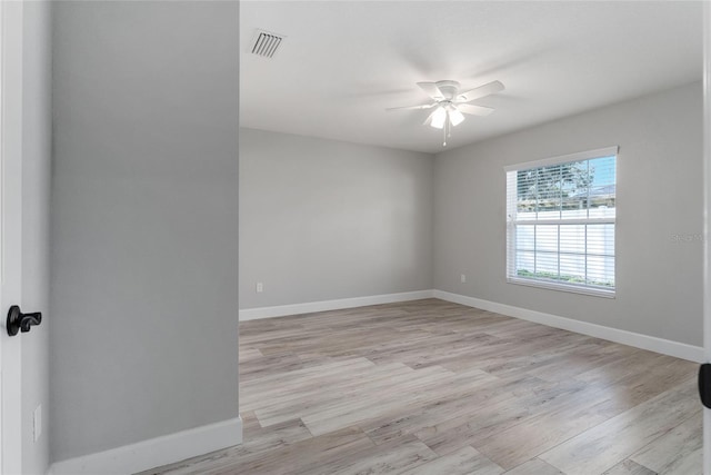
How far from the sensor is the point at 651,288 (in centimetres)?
353

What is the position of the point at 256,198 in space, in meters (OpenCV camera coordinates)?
(-1.34, -0.53, 4.81)

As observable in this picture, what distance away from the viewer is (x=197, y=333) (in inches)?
71.2

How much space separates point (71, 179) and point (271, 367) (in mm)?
2086

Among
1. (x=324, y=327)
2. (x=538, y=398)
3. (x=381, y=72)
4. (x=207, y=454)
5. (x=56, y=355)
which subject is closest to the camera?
(x=56, y=355)

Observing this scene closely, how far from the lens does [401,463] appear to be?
1.78 meters

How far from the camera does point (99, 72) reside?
1.60 metres

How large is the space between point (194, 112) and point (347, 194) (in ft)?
12.3

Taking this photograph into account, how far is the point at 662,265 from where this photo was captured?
11.3ft

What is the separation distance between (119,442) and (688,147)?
189 inches

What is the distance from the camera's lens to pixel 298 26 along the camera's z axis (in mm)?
2381

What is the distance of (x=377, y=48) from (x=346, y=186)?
292cm

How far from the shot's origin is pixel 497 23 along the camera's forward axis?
2.34 m

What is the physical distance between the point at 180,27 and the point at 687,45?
340cm

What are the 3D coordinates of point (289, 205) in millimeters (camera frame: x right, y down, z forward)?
(-936, -456, 5039)

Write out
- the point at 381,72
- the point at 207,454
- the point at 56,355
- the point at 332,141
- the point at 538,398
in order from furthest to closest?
the point at 332,141
the point at 381,72
the point at 538,398
the point at 207,454
the point at 56,355

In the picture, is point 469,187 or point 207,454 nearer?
point 207,454

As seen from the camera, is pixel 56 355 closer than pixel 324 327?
Yes

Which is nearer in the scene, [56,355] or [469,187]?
[56,355]

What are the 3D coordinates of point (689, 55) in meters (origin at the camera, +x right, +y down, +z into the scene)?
(2.56, -1.40, 2.73)

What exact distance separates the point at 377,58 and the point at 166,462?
2934 millimetres

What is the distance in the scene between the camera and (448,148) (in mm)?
5863

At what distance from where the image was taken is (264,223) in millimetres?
4879
